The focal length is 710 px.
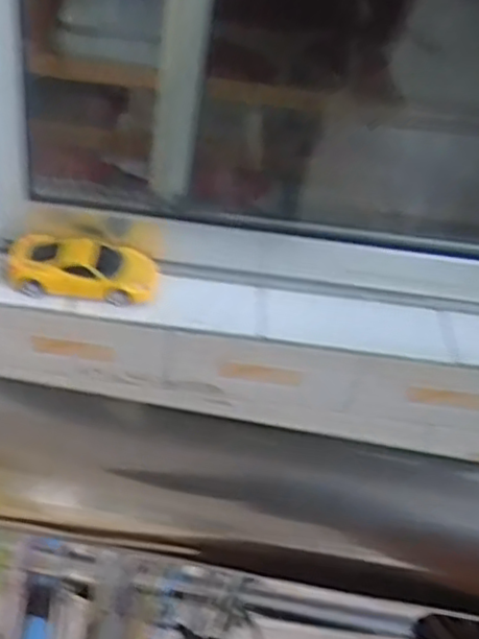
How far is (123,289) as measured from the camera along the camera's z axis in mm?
920

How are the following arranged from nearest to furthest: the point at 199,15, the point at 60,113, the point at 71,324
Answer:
the point at 199,15
the point at 71,324
the point at 60,113

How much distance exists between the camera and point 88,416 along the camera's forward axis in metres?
1.026

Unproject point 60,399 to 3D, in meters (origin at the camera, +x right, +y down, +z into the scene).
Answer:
(-0.266, 0.119, 1.015)

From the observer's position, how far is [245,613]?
2.057ft

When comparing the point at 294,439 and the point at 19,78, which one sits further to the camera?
the point at 294,439

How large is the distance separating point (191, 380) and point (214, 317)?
101mm

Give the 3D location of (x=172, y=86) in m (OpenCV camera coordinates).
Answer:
(-0.085, -0.282, 0.882)

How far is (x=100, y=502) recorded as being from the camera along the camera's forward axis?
108.7cm

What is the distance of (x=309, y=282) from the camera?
1034 mm

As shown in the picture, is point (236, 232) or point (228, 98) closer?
point (236, 232)

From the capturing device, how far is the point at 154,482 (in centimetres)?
107.9

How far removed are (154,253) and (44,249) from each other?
16.6cm

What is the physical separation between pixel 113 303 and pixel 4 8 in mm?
366

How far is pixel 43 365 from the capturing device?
97.6cm

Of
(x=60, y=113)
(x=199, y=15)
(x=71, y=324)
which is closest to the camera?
(x=199, y=15)

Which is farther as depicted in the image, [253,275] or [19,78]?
[253,275]

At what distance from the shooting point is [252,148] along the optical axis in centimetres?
188.3

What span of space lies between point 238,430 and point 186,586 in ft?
1.358

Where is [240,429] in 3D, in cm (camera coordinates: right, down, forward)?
(-0.1, 16.3, 103.3)

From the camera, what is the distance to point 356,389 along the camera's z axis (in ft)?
3.282

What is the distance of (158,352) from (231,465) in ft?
0.747

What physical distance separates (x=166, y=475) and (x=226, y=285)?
31.3cm
